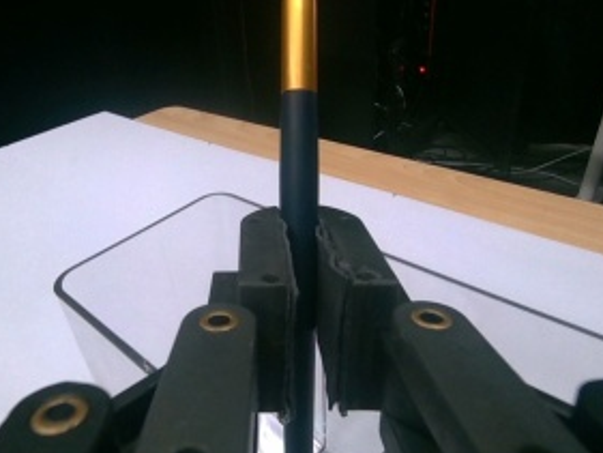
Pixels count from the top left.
Input: In three-dimensional space, how far apart are the point at [563, 333] and the black makeup brush located at [297, 177] (metres)?
Output: 0.065 m
Input: depth from camera for the black makeup brush located at [297, 177]
[metres]
Output: 0.098 m
Input: Can you tell how far the point at [65, 338] is from the camera (metres)?
Output: 0.238 m
Input: the point at [563, 333] further from lens than the point at [380, 31]
Output: no
Input: depth from camera for the point at [483, 3]
[metres]
Output: 1.578 m
Input: The point at [172, 110] further away than the point at [215, 190]?
Output: yes
